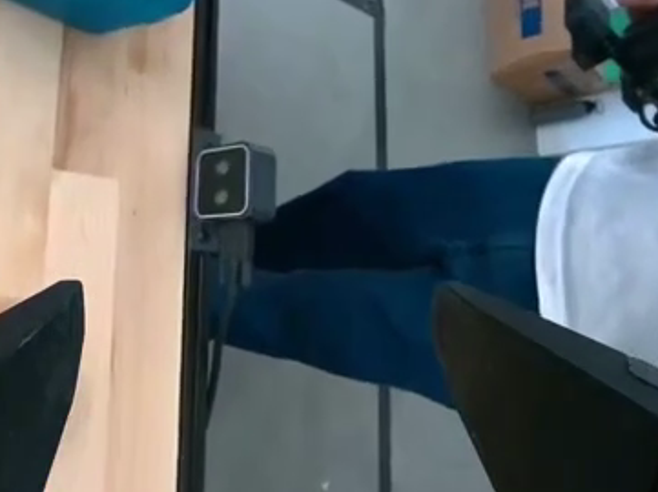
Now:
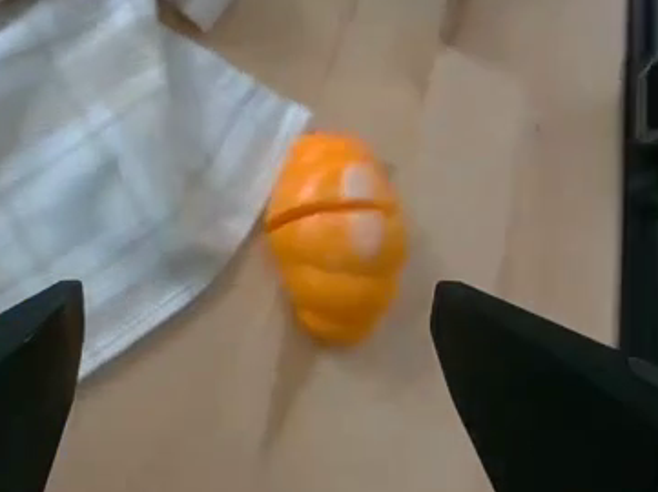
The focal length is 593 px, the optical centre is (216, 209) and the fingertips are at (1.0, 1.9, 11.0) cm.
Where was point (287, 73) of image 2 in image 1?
out of view
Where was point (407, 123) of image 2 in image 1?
[35, 253]
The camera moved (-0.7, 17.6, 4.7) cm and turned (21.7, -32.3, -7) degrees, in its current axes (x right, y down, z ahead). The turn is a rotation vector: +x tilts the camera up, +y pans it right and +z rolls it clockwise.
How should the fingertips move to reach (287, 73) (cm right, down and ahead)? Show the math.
Match in image 1: out of view, so can't triangulate
Depth ≈ 23.8 cm
Right of the camera = (x − centre x) × depth / focal length = (287 − 216) × 23.8 / 593 = 2.8 cm
Down from the camera = (y − centre y) × depth / focal length = (73 − 209) × 23.8 / 593 = -5.5 cm
Offset = (right, down, depth) − fingertips = (2.8, -5.5, 23.8) − (1.0, 1.9, 11.0) = (1.8, -7.4, 12.8) cm
Is that point where the fingertips would close? no
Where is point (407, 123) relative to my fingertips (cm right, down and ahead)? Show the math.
Match in image 1: (35, 253)
Lens distortion: small
With the camera's turn undone = (35, 253) rotated by (-21.7, 32.3, 7) degrees = (361, 498)
Shift in y = 498 − 123 = 375 px
Pixels from centre = 498 − 209 = 289 px
Depth = (focal length × move down − pixels from centre × move ahead) / shift = (593 × 17.6 − 289 × 4.7) / 375 = (10436.8 − 1358.3) / 375 = 9078.5 / 375 = 24.2 cm
Right of the camera = (x − centre x) × depth / focal length = (407 − 216) × 24.2 / 593 = 7.8 cm
Down from the camera = (y − centre y) × depth / focal length = (123 − 209) × 24.2 / 593 = -3.5 cm
Offset = (right, down, depth) − fingertips = (7.8, -3.5, 24.2) − (1.0, 1.9, 11.0) = (6.8, -5.4, 13.2) cm
Is that point where the fingertips would close? no
